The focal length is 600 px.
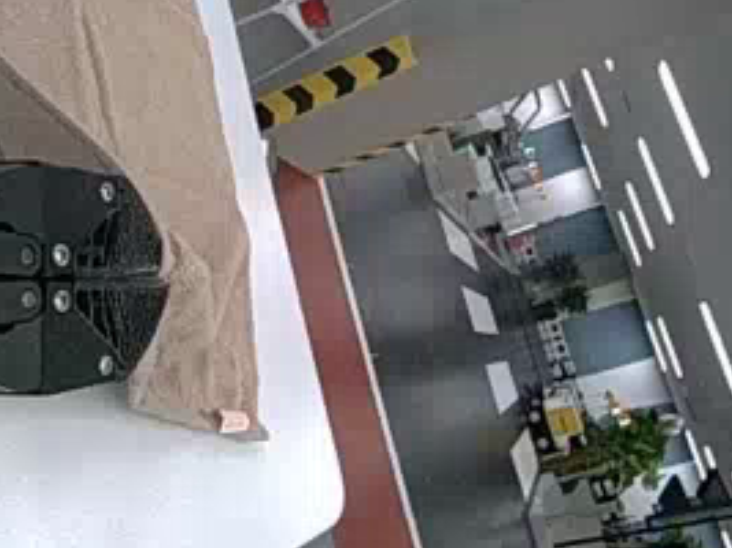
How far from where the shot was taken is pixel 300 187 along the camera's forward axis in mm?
3031

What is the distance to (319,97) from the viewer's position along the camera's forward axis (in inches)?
95.16

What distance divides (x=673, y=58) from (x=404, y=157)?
2759 mm

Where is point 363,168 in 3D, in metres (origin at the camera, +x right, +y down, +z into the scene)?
(-0.021, -0.771, 4.351)

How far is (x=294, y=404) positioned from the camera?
520 mm

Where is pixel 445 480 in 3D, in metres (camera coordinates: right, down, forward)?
(0.507, 1.323, 3.797)

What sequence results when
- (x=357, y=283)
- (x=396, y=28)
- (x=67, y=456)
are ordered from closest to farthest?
(x=67, y=456) → (x=396, y=28) → (x=357, y=283)

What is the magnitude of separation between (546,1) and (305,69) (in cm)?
95.3

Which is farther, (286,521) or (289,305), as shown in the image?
(289,305)

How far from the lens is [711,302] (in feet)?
24.195

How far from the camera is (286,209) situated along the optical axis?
2760 mm

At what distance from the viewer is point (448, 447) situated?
13.586 feet

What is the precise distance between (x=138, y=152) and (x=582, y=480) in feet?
31.468

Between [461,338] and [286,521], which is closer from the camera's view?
[286,521]

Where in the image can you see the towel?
(146,72)

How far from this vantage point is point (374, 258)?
391.5 centimetres

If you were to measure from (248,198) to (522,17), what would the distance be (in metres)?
2.032

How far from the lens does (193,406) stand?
372mm
